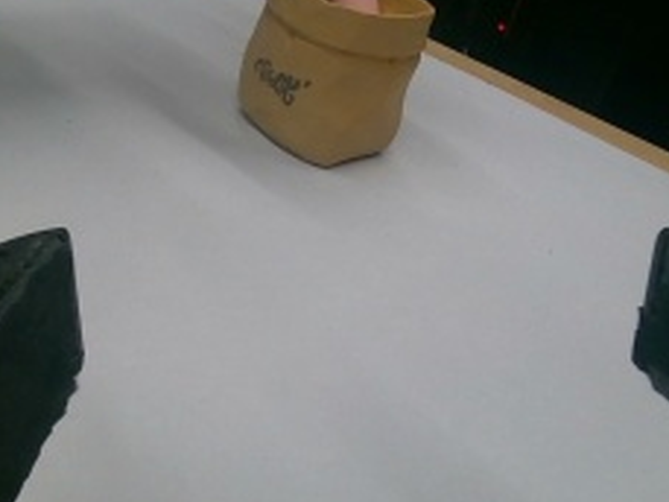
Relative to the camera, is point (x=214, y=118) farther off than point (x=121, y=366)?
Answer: yep
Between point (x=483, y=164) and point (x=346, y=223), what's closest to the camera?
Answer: point (x=346, y=223)
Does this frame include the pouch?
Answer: yep
